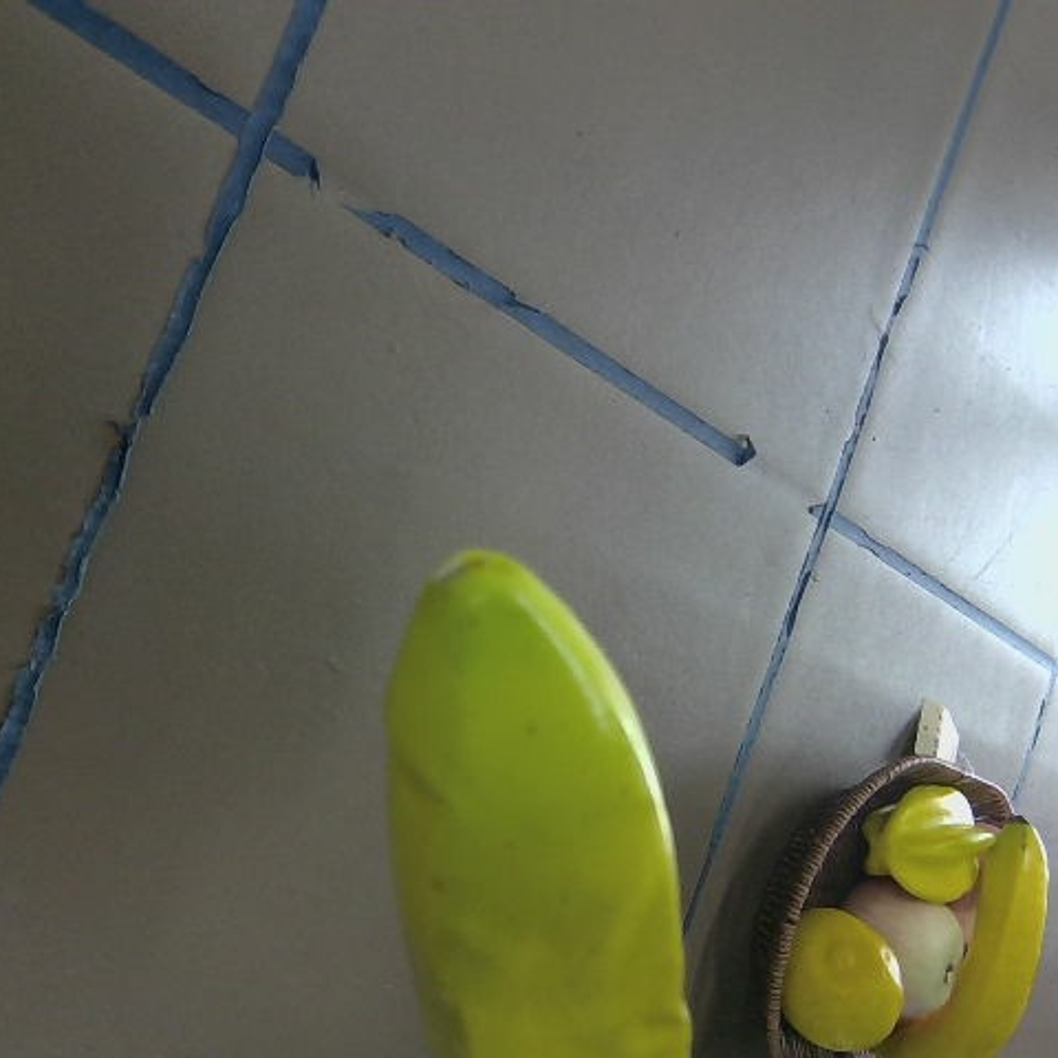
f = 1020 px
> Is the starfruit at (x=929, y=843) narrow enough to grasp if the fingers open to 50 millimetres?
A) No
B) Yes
A) No
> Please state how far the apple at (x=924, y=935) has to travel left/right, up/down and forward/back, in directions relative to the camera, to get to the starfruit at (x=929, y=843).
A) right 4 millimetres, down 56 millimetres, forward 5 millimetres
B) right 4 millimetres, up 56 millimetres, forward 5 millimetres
B) right 4 millimetres, up 56 millimetres, forward 5 millimetres
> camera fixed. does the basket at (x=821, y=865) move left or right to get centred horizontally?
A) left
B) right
A) left
